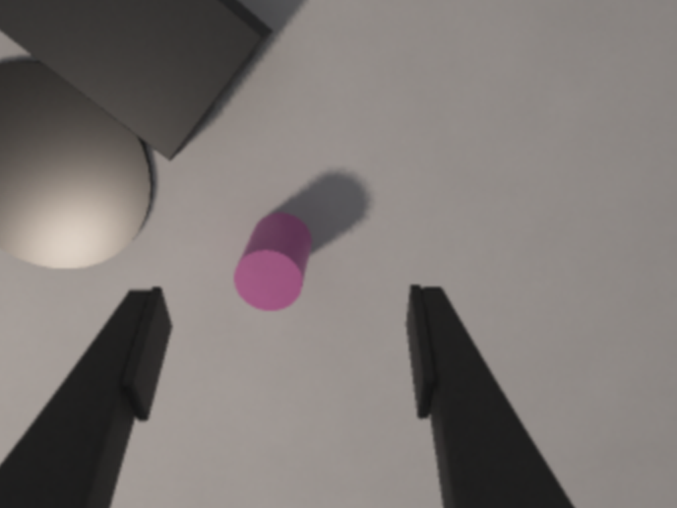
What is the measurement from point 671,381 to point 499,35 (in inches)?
8.19

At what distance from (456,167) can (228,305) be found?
0.138 meters

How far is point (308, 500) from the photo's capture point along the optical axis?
37.6 cm

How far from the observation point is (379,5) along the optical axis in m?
0.248

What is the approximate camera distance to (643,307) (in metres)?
0.304

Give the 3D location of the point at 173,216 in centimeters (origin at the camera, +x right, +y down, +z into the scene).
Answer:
(-8.2, -1.9, 29.6)

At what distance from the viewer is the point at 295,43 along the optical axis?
256 millimetres

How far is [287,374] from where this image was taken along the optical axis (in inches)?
13.17

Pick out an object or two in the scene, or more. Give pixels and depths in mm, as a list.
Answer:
- coaster (41, 167): 284 mm
- cylinder (273, 263): 256 mm
- box (118, 9): 230 mm

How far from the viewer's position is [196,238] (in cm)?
30.0

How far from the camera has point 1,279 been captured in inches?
12.49

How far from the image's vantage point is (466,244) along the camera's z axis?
29.4 cm

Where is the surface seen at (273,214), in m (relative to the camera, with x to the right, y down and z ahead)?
(-0.032, -0.019, 0.291)
